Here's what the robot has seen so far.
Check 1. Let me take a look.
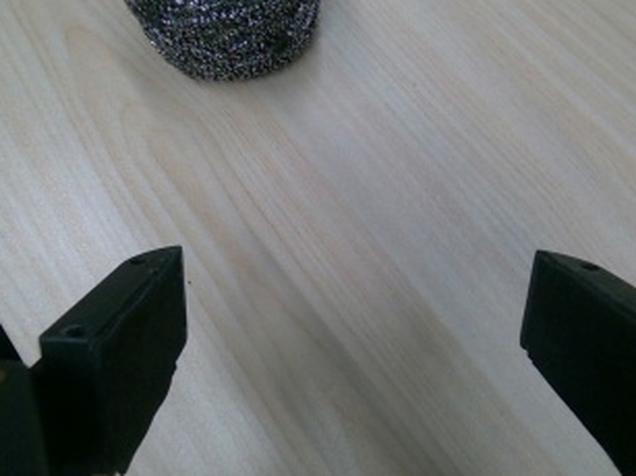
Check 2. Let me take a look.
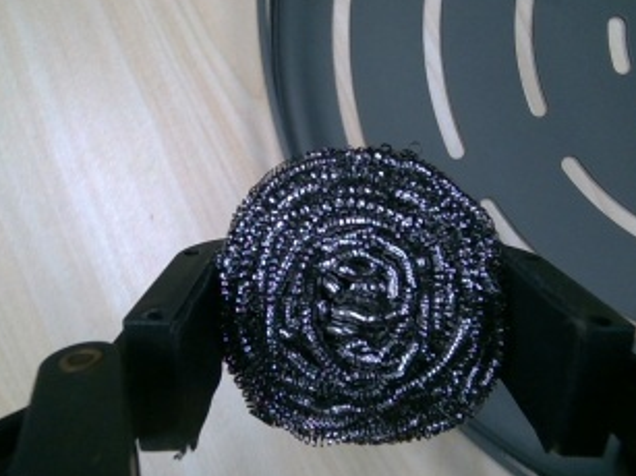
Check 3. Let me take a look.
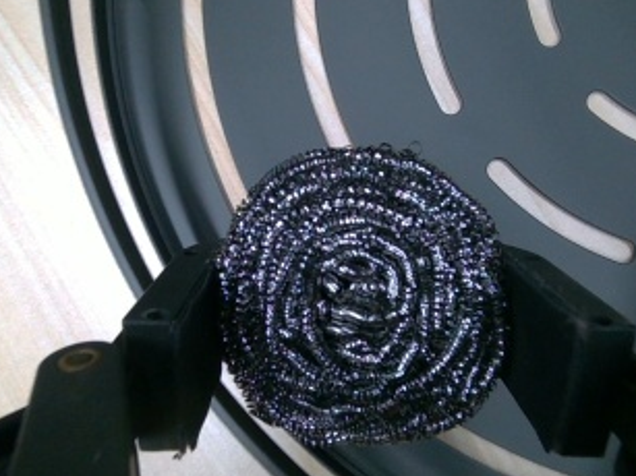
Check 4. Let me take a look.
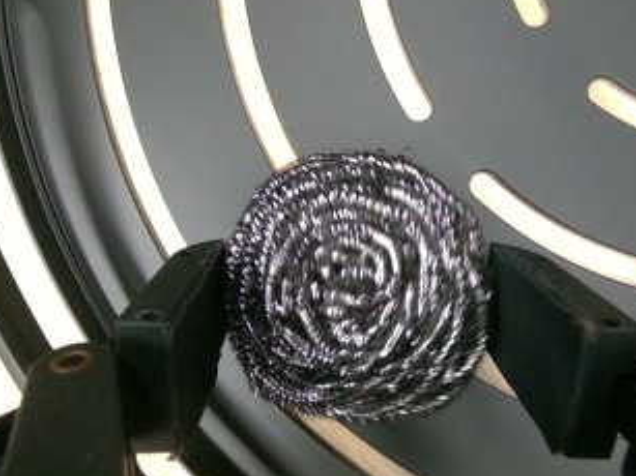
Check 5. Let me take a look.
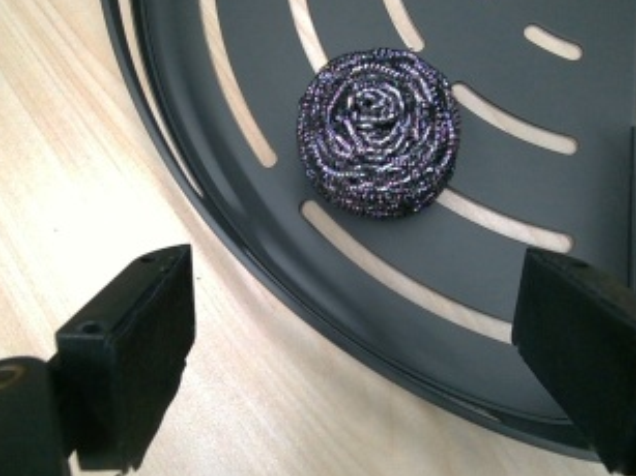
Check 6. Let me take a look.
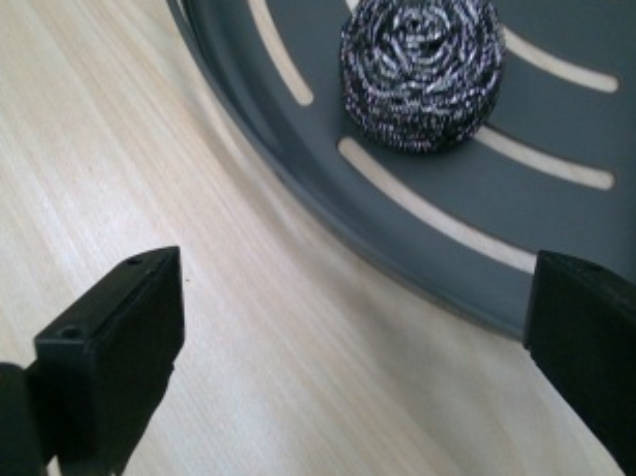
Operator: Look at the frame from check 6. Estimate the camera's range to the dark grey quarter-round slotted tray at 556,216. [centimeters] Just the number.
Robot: 18
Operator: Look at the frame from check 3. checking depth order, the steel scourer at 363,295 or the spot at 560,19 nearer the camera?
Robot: steel scourer at 363,295
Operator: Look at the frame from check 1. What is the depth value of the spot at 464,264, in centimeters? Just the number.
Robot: 14
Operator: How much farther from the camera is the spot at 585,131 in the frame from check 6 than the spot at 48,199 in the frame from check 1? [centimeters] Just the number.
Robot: 4
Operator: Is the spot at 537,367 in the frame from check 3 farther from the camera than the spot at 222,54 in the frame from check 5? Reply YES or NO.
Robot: NO
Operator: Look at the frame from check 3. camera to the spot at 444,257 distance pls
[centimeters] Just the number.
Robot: 7
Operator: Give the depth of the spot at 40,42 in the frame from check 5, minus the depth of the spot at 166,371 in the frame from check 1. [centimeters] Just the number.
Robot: 12
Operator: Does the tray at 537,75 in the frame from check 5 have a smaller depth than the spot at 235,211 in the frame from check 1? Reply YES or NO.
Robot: NO
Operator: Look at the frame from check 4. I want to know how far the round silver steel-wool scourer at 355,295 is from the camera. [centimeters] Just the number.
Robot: 8
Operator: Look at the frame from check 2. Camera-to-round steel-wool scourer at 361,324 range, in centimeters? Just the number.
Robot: 7
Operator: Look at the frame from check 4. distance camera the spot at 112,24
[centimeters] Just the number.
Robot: 13
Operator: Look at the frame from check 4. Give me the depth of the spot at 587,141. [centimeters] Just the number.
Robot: 12
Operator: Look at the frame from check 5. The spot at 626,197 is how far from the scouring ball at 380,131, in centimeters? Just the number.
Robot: 11
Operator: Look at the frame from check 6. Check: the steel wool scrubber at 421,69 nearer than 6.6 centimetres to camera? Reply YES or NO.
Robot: NO
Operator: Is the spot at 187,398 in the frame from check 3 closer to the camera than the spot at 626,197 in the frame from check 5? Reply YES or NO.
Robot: YES
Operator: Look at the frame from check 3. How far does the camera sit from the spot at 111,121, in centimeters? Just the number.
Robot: 16
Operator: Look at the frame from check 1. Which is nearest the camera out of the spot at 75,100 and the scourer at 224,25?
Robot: scourer at 224,25
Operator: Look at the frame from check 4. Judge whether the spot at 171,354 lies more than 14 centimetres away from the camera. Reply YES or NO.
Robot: NO
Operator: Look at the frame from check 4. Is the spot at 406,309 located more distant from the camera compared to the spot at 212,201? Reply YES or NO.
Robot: NO
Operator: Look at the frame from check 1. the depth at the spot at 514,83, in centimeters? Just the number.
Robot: 15
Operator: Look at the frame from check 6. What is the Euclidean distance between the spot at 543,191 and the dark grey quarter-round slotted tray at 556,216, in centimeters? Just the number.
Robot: 1
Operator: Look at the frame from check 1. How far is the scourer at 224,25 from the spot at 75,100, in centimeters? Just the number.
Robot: 6
